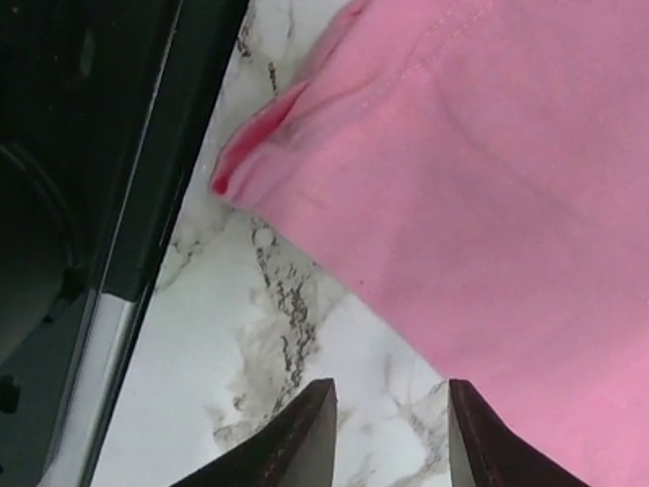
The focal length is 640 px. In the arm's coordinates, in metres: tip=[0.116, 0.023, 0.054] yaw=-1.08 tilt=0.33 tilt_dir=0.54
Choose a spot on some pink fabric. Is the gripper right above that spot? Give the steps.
Pink fabric: at (612, 153)
Where the gripper would land: (396, 298)
Offset right in the picture ≈ 0.057 m
Offset up in the picture ≈ 0.043 m
Picture right, in the arm's axes = (cos(yaw), sin(yaw)) = (cos(-1.08), sin(-1.08)) = (0.471, -0.882)
Picture up, in the arm's axes = (-sin(yaw), cos(yaw)) = (0.882, 0.471)
Move = offset right × picture right + offset up × picture up = 0.057 × (0.471, -0.882) + 0.043 × (0.882, 0.471) = (0.065, -0.030) m
Target = tip + move = (0.116, 0.023) + (0.065, -0.030) = (0.181, -0.007) m
Length of the move = √(0.065² + (-0.030)²) = 0.072 m
Lined up (within 0.02 m)? 0.072 ≥ 0.02, so no
